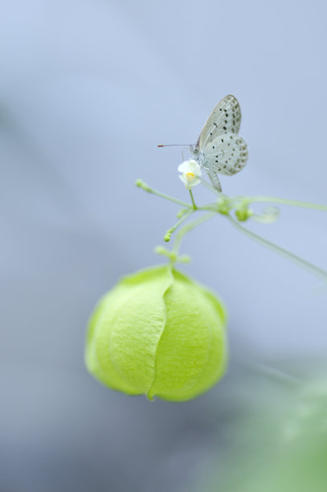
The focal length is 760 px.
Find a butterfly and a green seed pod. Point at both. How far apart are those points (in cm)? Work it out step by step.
Butterfly: pixel (222, 142), depth ~ 14.2 cm
Green seed pod: pixel (157, 337), depth ~ 14.9 cm
Gap across the image ~ 3.9 cm
Depth gap = 14.9 - 14.2 = 0.7 cm
Straight-line distance = sqrt(gap across the image**2 + depth gap**2) = sqrt(3.9**2 + 0.7**2) = 4.0 cm
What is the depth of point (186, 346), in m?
0.152
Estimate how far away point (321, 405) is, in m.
0.170
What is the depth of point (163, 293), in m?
0.154
